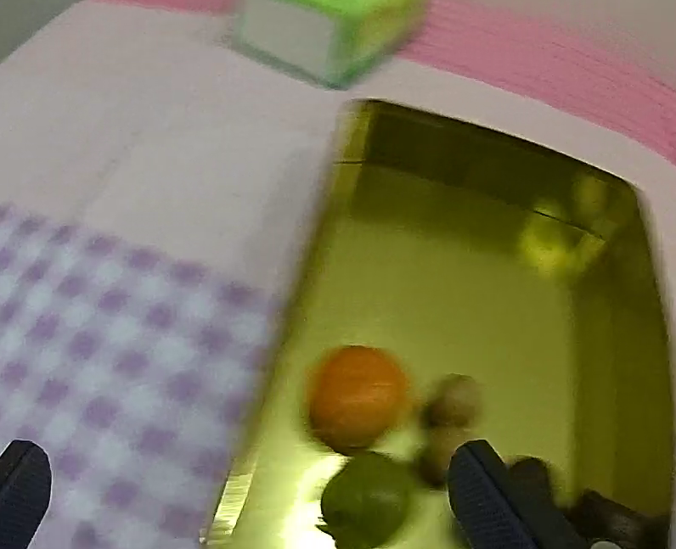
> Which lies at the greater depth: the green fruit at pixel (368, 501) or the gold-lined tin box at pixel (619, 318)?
gold-lined tin box
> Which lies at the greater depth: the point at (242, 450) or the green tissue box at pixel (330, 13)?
green tissue box at pixel (330, 13)
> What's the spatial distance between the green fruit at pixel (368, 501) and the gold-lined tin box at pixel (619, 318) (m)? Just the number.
0.182
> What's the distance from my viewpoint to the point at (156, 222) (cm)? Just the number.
26.0
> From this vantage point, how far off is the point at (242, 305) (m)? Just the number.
0.239
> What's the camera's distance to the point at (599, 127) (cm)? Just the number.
37.9
